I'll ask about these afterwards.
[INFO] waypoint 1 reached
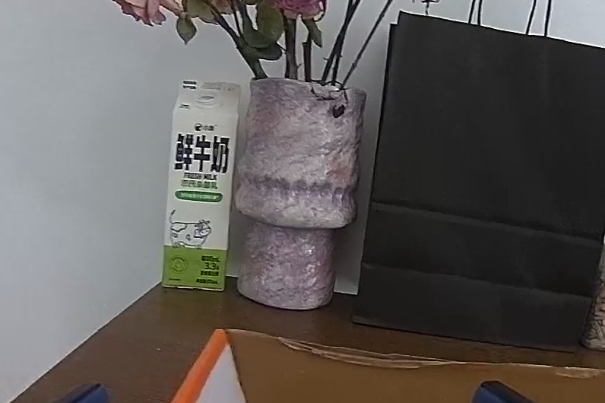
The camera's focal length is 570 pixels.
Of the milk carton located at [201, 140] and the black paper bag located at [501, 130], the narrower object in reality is the milk carton.
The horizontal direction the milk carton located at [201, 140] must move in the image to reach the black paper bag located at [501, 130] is right.
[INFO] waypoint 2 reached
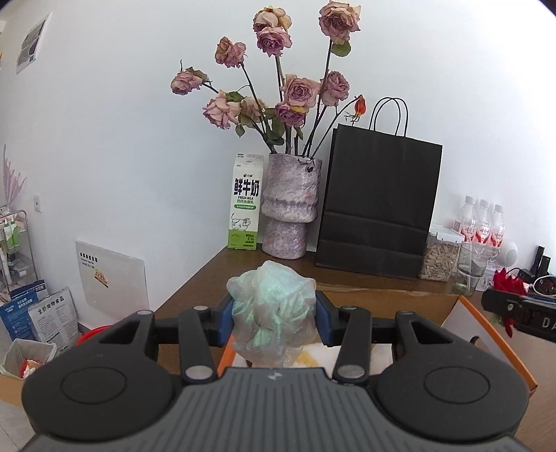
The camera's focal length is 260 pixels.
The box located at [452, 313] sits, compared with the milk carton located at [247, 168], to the right in the photo.
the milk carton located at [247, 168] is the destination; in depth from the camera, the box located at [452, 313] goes farther
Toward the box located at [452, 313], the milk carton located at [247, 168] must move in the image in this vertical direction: down.
